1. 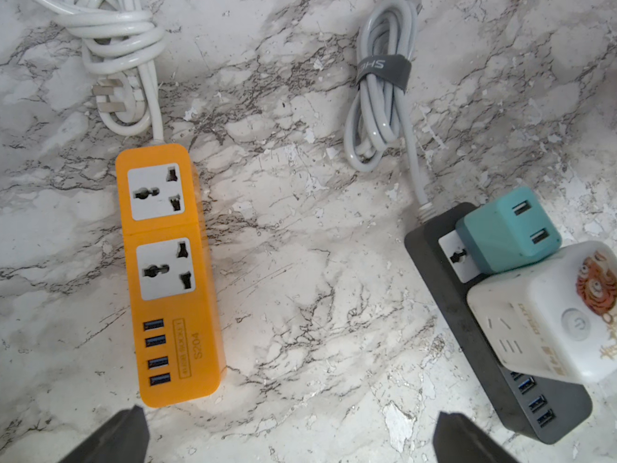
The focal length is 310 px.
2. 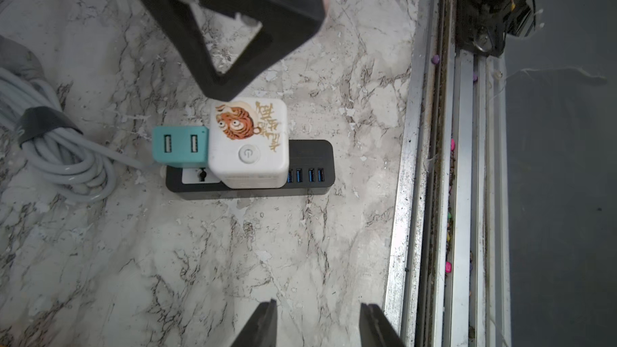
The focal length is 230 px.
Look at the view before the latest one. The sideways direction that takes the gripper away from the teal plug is left.
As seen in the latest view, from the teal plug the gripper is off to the right.
